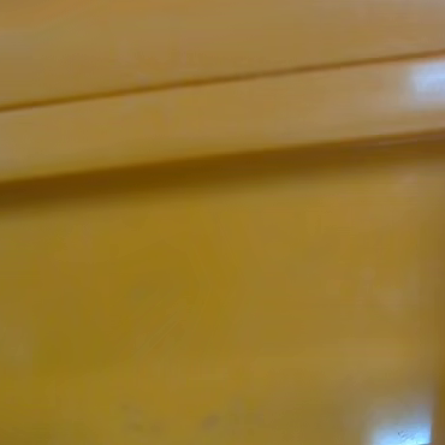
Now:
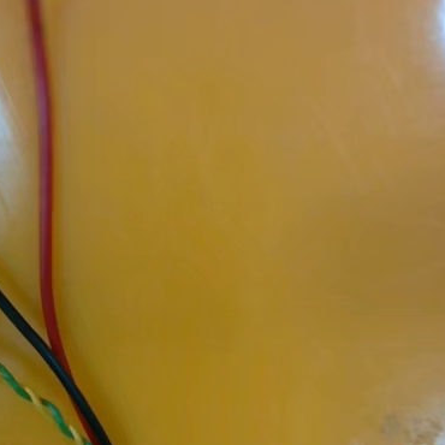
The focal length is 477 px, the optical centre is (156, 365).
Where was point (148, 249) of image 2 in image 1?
[25, 340]
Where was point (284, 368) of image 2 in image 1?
[80, 383]
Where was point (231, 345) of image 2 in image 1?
[59, 374]
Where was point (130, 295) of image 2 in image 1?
[19, 356]
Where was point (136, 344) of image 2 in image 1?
[23, 373]
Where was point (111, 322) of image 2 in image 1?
[13, 365]
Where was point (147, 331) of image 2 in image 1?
[27, 369]
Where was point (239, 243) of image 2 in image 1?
[58, 339]
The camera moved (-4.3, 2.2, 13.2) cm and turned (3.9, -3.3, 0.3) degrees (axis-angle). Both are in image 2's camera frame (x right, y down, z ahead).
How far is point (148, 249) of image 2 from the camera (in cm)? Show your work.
In image 1: (25, 340)
Lens distortion: small
With the camera's turn undone = (25, 340) rotated by (-3.9, 3.3, -0.3) degrees = (54, 373)
Shift in y = 373 − 249 = 124 px
Pixels from centre = 373 − 365 = 8 px
Depth = (focal length × move down − pixels from centre × move ahead) / shift = (477 × 2.2 − 8 × 13.2) / 124 = (1049.4 − 105.6) / 124 = 943.8 / 124 = 7.6 cm
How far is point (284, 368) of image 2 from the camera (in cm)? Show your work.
In image 1: (80, 383)
Lens distortion: small
With the camera's turn undone = (80, 383) rotated by (-3.9, 3.3, -0.3) degrees = (108, 416)
Shift in x = 108 − 284 = -176 px
Pixels from centre = 108 − 156 = -48 px
Depth = (focal length × move right − pixels from centre × move ahead) / shift = (477 × (-4.3) − (-48) × 13.2) / (-176) = (-2051.1 − (-633.6)) / (-176) = -1417.5 / (-176) = 8.1 cm
